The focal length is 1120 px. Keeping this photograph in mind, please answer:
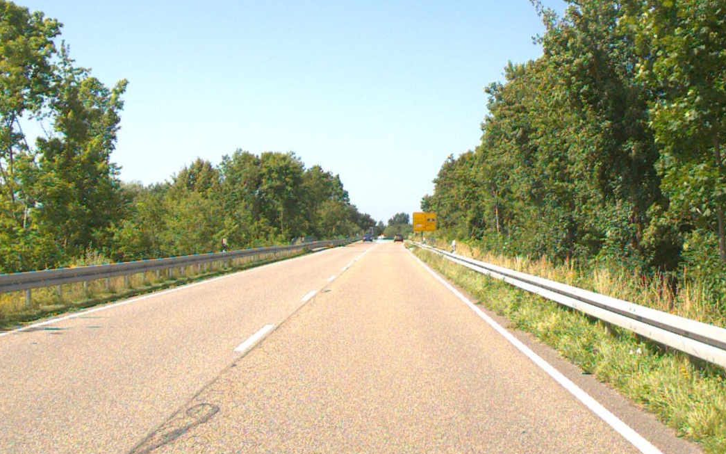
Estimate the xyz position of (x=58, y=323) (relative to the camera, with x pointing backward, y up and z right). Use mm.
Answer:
(-19346, -1566, -5188)

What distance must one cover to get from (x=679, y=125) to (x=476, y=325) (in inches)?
234

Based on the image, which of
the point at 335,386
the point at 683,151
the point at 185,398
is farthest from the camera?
the point at 683,151

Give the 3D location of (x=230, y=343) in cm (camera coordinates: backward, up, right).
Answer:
(-1585, -156, -186)

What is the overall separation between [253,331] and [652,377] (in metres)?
8.53

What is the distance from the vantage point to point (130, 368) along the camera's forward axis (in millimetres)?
13007

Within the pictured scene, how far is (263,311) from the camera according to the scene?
2248cm

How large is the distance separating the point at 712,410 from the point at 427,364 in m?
5.36

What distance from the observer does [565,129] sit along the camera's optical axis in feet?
107

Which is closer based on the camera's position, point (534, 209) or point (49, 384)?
point (49, 384)

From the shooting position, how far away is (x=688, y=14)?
816 inches

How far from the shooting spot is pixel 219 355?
14250mm

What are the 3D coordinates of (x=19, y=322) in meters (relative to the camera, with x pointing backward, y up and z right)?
(-18.87, -1.52, -5.70)

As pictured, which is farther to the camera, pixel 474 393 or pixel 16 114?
pixel 16 114

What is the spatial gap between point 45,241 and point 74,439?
3790 cm

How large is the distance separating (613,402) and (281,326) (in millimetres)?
9204

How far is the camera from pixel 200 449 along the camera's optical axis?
810 cm

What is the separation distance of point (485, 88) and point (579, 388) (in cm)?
5786

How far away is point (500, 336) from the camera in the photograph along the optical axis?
17177 mm

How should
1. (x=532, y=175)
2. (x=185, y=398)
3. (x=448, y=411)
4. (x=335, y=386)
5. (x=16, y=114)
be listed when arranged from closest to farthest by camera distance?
1. (x=448, y=411)
2. (x=185, y=398)
3. (x=335, y=386)
4. (x=532, y=175)
5. (x=16, y=114)

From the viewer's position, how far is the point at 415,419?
9.35 meters

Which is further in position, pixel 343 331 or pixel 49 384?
pixel 343 331

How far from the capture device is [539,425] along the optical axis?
909 cm
